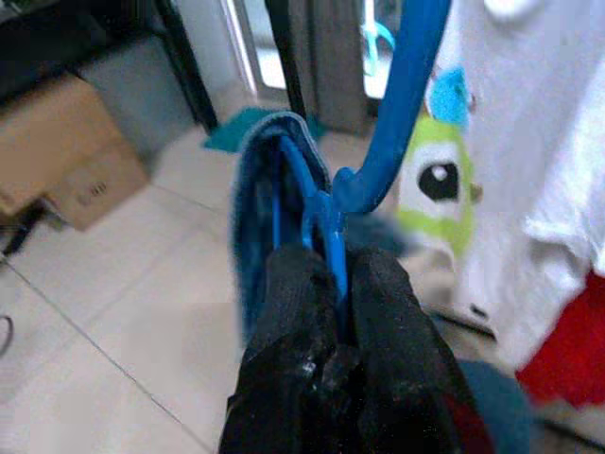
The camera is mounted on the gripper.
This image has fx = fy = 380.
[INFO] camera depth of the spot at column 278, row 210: 178 mm.
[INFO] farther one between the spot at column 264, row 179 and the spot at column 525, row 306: The spot at column 525, row 306.
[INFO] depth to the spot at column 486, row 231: 526 mm.
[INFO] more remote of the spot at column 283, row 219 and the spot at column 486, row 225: The spot at column 486, row 225.
